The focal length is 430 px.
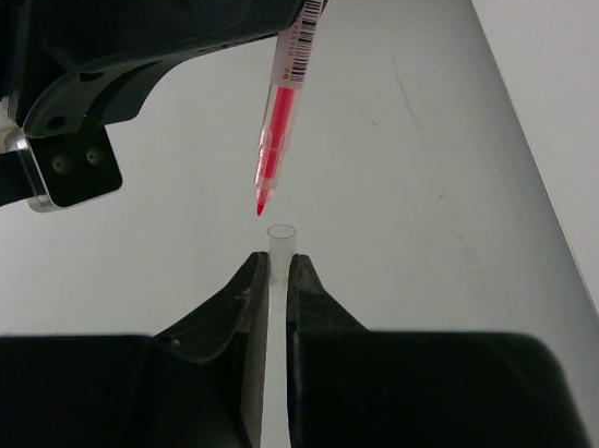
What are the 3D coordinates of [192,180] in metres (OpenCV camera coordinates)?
(-0.208, -0.085, 0.829)

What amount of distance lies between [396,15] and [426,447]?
3.065ft

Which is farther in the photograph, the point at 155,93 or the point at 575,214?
the point at 155,93

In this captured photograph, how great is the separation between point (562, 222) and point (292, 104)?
0.60 meters

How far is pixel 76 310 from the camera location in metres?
0.81

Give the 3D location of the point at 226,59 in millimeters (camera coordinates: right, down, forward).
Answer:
(-154, -347, 889)

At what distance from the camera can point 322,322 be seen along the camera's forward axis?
8.8 cm

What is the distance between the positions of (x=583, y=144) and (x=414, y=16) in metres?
0.47

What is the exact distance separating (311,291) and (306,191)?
0.68 m

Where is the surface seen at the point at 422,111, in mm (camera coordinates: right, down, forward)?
(224, -205, 772)

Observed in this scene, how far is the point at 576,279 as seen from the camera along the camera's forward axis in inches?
25.16

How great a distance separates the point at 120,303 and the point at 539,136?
2.487ft

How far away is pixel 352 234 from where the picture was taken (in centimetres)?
74.3

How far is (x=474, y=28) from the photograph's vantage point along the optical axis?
2.589 ft

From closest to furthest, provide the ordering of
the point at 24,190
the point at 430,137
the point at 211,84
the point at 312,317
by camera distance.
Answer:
the point at 312,317
the point at 24,190
the point at 430,137
the point at 211,84

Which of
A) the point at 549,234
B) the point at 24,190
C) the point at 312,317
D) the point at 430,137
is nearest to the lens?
the point at 312,317

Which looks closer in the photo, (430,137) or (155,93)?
(430,137)

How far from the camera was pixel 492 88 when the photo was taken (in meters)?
0.75

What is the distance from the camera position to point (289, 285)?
0.12 metres

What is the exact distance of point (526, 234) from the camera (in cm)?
67.5

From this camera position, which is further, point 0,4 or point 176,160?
point 176,160

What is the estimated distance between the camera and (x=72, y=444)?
1.18 inches

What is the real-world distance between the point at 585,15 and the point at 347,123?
0.42m
